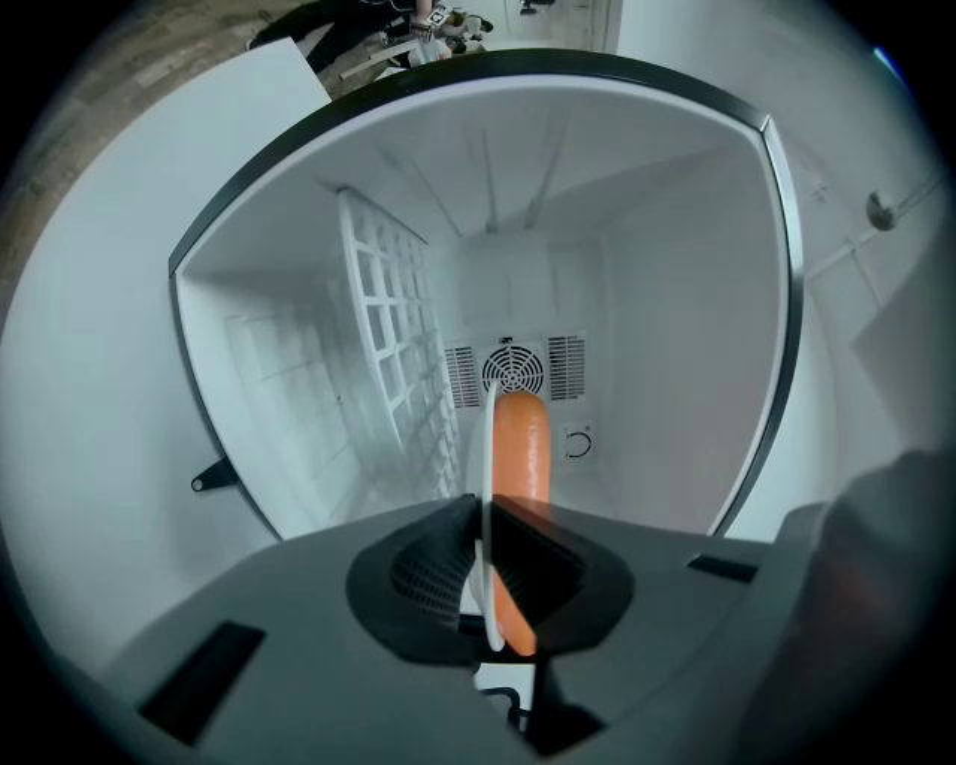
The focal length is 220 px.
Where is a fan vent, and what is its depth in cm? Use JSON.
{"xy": [517, 366], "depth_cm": 29.7}
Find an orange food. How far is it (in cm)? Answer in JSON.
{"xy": [520, 443], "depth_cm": 12.9}
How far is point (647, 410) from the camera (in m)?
0.21
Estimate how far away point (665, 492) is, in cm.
17.4
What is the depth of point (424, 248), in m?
0.24
